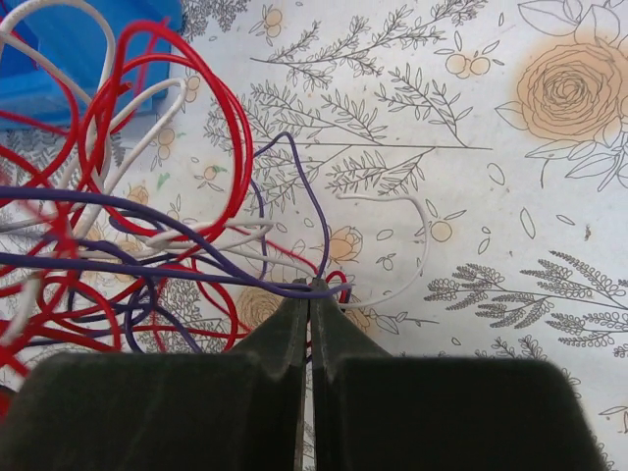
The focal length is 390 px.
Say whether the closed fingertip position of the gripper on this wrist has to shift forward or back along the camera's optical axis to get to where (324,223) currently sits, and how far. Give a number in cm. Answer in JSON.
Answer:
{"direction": "forward", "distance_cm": 4.5}

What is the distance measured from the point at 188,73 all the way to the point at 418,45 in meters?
0.137

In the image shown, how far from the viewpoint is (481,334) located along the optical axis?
0.538ft

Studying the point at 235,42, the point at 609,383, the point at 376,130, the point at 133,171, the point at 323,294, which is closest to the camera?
the point at 323,294

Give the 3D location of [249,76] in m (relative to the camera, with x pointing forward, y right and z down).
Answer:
(0.217, -0.037, -0.093)

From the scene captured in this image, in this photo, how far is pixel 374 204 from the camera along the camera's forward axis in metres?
0.185

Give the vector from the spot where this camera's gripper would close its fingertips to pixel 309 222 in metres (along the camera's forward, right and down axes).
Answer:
(0.048, -0.001, -0.028)

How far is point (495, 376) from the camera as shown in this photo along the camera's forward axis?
0.033 metres

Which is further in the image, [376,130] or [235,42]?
[235,42]

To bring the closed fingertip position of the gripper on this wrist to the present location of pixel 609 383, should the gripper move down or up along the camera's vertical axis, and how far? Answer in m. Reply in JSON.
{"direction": "down", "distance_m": 0.036}

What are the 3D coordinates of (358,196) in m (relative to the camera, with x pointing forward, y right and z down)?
(0.188, 0.022, -0.021)

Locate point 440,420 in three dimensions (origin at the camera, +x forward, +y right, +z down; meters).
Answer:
(0.031, 0.010, 0.014)

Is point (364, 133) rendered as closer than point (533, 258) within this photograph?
No

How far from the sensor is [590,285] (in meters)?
0.150

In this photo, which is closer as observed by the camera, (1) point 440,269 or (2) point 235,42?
(1) point 440,269

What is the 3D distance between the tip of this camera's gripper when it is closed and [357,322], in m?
0.046

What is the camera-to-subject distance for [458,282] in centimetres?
16.9

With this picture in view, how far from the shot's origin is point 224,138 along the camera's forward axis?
22.1 cm

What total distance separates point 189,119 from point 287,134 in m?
0.069

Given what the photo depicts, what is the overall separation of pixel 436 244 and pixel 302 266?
0.066 metres

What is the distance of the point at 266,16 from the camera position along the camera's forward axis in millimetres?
215

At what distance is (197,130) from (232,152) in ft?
0.097

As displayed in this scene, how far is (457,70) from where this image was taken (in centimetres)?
17.4

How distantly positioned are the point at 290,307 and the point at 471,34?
15.0 centimetres

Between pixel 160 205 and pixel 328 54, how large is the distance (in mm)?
132

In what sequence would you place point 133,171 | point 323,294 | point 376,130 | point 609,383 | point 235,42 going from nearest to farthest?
point 323,294, point 609,383, point 376,130, point 235,42, point 133,171

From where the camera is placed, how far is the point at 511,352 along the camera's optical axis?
0.522 ft
